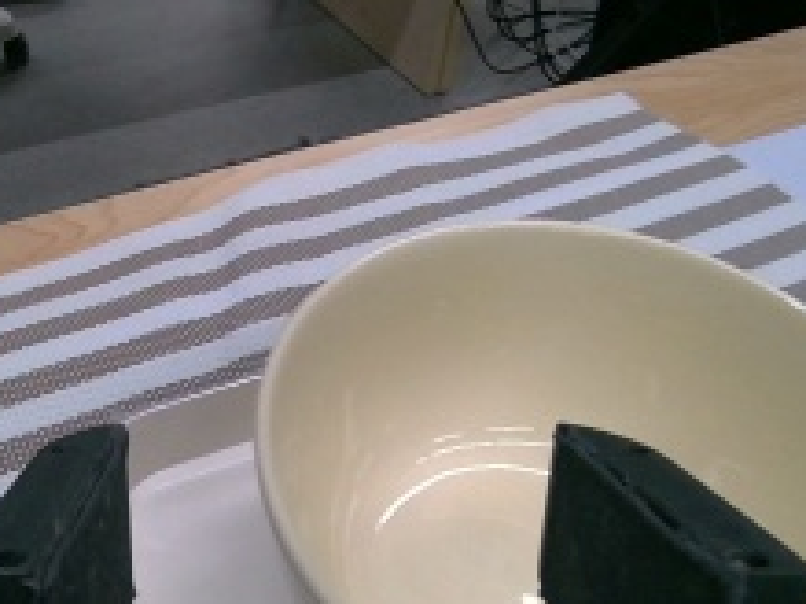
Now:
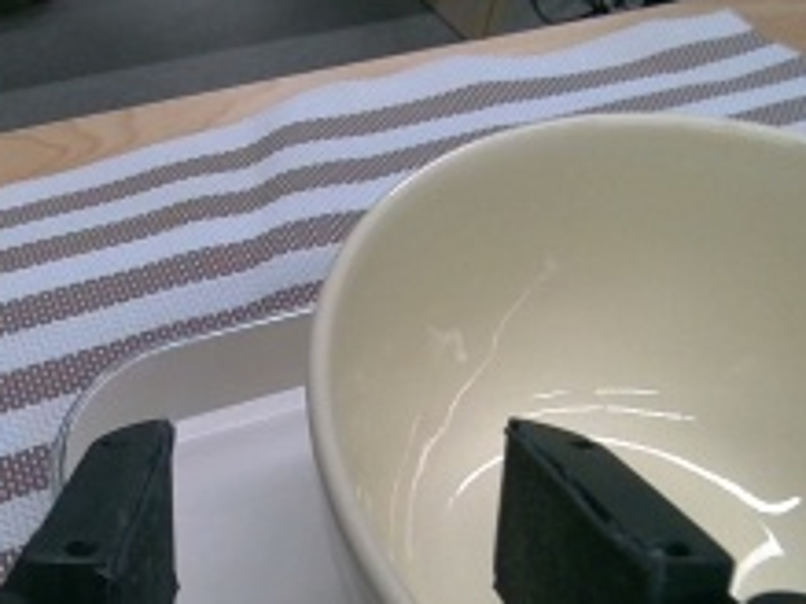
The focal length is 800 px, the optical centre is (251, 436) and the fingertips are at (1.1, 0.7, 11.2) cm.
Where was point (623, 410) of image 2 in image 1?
[518, 445]
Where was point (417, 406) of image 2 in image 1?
[348, 449]
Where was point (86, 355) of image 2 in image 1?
[71, 422]
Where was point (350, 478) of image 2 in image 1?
[290, 511]
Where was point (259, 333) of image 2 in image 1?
[222, 396]
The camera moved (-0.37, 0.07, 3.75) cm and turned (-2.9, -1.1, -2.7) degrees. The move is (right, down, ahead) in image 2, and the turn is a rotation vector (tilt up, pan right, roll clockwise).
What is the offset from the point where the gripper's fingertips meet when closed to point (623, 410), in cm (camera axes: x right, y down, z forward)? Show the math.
In image 1: (518, 445)
Lens distortion: small
With the camera's turn undone = (518, 445) rotated by (2.9, 1.1, 2.7) degrees = (535, 417)
Shift in x = 535 - 623 = -88 px
Pixels from centre = 535 - 251 = 284 px
Depth = (focal length * move right - pixels from centre * move ahead) / shift = (800 * (-0.37) - 284 * 3.75) / (-88) = (-296 - 1065) / (-88) = -1361 / (-88) = 15.5 cm
Right of the camera = (x - centre x) * depth / focal length = (623 - 251) * 15.5 / 800 = 7.2 cm
Down from the camera = (y - centre y) * depth / focal length = (410 - 436) * 15.5 / 800 = -0.5 cm
From the fingertips = (right, down, depth) - fingertips = (7.2, -0.5, 15.5) - (1.1, 0.7, 11.2) = (6.1, -1.2, 4.3) cm
Between the fingers? no
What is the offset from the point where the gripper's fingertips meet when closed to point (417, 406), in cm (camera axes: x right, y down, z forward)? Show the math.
In image 1: (348, 449)
Lens distortion: small
With the camera's turn undone = (348, 449) rotated by (2.9, 1.1, 2.7) degrees = (364, 413)
Shift in x = 364 - 417 = -53 px
Pixels from centre = 364 - 251 = 113 px
Depth = (focal length * move right - pixels from centre * move ahead) / shift = (800 * (-0.37) - 113 * 3.75) / (-53) = (-296 - 423.75) / (-53) = -719.75 / (-53) = 13.6 cm
Right of the camera = (x - centre x) * depth / focal length = (417 - 251) * 13.6 / 800 = 2.8 cm
Down from the camera = (y - centre y) * depth / focal length = (406 - 436) * 13.6 / 800 = -0.5 cm
From the fingertips = (right, down, depth) - fingertips = (2.8, -0.5, 13.6) - (1.1, 0.7, 11.2) = (1.7, -1.2, 2.4) cm
Between the fingers? no
